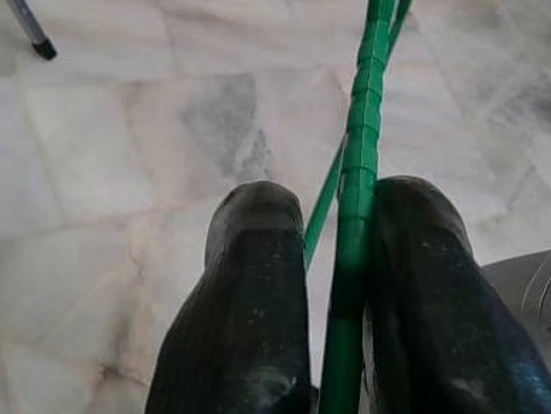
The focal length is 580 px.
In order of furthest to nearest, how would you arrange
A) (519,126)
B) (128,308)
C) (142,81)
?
(519,126) → (142,81) → (128,308)

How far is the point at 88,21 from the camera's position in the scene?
41.54 inches

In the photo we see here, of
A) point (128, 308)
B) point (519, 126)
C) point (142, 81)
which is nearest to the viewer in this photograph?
point (128, 308)

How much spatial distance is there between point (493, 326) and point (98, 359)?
80.0cm

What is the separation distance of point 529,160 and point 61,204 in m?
0.946

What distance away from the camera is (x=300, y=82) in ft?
3.725

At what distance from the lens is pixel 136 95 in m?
1.008

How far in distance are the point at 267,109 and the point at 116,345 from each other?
1.649ft

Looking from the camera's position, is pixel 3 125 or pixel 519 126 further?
pixel 519 126

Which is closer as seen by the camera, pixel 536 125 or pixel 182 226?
pixel 182 226

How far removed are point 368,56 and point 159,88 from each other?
97.0 cm

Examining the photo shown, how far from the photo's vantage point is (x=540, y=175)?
3.993 feet

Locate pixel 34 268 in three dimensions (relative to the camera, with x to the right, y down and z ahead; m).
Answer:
(-0.341, 0.087, 0.826)

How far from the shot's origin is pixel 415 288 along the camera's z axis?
0.067 meters

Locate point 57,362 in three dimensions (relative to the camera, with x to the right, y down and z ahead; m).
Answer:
(-0.289, 0.205, 0.778)

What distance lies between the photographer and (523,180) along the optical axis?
3.912 ft

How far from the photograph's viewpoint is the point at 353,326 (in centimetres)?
8.2

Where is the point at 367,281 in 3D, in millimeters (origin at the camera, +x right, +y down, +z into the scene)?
(13, 11, 83)

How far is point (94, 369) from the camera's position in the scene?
2.577 ft

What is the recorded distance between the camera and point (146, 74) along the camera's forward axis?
3.396 ft

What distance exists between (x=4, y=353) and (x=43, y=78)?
0.459 m

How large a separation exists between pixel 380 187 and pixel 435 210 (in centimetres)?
1.2
